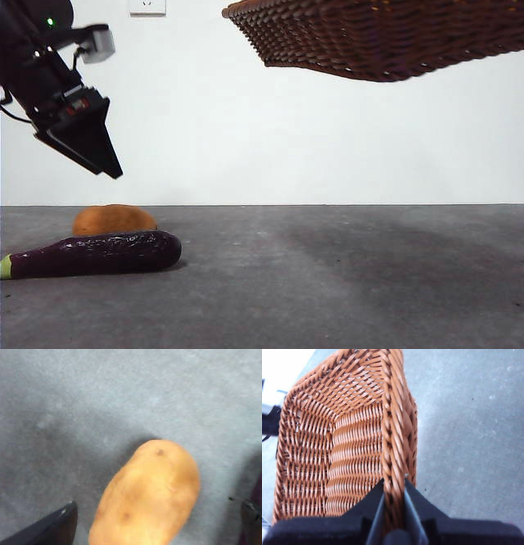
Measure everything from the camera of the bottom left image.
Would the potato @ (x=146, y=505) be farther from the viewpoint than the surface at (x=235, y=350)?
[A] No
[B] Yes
[A] No
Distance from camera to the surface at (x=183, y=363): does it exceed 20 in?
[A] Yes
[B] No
[B] No
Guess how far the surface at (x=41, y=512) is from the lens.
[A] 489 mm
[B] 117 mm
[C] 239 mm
[C] 239 mm
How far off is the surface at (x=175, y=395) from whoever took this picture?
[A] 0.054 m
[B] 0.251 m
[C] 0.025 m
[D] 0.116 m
[B] 0.251 m
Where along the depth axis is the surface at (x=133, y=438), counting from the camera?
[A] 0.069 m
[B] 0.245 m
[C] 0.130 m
[B] 0.245 m
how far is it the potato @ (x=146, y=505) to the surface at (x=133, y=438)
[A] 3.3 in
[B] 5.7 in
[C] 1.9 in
[A] 3.3 in
